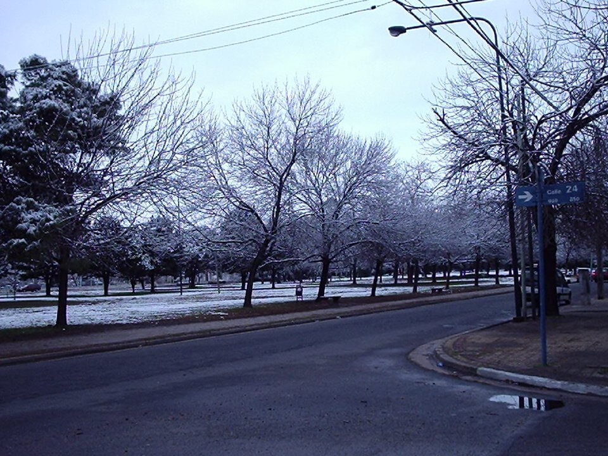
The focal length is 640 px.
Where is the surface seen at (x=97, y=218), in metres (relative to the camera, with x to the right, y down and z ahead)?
(-6.21, -0.30, 19.41)

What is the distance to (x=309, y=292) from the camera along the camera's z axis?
170 ft

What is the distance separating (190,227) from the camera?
26.7m

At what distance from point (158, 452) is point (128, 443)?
0.57m

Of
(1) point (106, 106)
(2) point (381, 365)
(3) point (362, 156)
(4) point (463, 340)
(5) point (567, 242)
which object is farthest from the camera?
(3) point (362, 156)

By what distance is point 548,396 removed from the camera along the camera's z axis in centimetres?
943

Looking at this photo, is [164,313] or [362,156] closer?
[164,313]

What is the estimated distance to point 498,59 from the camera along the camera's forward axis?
16781 millimetres

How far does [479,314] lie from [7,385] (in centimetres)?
1867

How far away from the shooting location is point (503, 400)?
9.20 metres

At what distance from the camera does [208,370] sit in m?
12.4

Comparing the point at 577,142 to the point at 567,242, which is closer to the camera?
the point at 577,142

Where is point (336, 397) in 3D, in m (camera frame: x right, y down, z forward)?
(0.48, 2.51, 9.54)

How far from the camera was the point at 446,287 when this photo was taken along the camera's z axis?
50938 millimetres

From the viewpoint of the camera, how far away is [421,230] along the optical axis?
36.0m

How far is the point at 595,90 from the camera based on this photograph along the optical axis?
1241cm

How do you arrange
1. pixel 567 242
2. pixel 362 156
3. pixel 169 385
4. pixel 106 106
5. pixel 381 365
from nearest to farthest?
pixel 169 385 → pixel 381 365 → pixel 106 106 → pixel 567 242 → pixel 362 156

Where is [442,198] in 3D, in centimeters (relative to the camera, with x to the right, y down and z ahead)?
(445, -95, 2070)

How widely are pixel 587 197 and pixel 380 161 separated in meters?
16.3

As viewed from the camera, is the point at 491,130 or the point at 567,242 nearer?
the point at 491,130

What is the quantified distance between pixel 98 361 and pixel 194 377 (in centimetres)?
365

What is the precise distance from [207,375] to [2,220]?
8559 millimetres

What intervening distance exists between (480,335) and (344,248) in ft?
55.0
